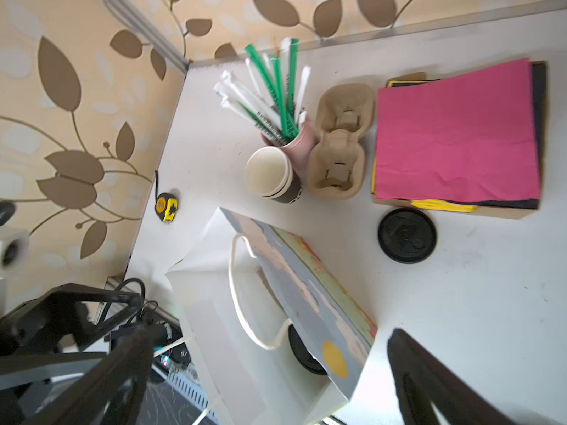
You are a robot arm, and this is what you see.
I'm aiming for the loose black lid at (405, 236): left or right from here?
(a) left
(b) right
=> (b)
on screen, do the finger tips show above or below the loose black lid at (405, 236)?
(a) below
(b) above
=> (a)
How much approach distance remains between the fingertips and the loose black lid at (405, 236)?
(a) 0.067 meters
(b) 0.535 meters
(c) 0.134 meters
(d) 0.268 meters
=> (d)
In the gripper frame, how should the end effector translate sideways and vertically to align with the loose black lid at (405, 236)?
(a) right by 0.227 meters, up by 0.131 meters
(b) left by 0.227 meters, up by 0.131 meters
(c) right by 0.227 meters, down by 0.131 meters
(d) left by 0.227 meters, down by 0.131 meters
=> (c)
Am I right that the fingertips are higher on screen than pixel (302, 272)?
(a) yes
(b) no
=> (b)
